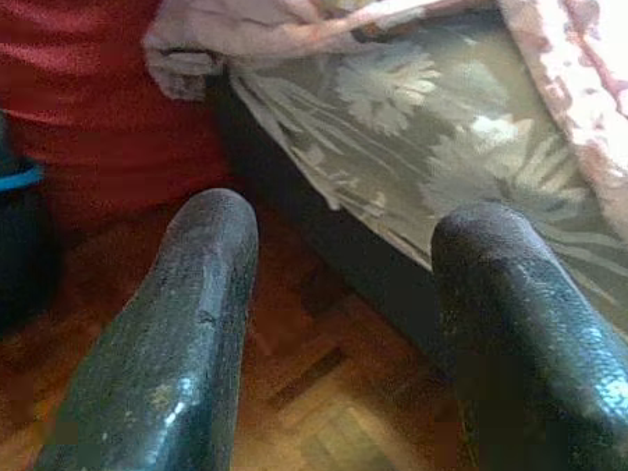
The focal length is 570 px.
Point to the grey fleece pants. Not found.
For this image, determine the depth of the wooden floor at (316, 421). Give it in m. About 0.717 meters.
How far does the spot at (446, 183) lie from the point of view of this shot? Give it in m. About 0.489 meters.
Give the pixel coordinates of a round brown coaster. Not in this picture.
